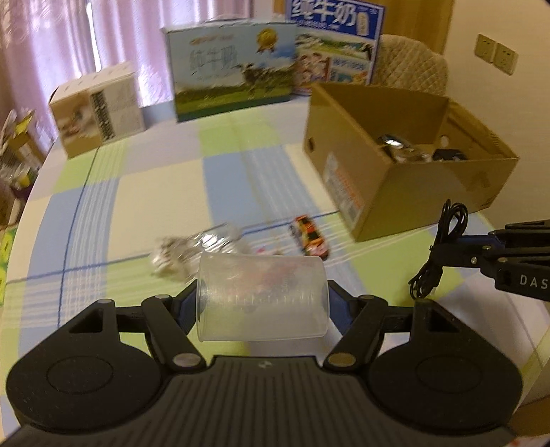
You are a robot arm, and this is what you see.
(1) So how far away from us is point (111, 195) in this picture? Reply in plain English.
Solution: About 35.4 cm.
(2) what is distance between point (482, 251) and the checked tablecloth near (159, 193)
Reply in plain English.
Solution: Roughly 39.3 cm in a straight line.
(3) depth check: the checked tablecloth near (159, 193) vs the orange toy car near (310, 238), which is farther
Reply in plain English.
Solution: It would be the checked tablecloth.
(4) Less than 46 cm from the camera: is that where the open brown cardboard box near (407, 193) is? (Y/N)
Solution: Y
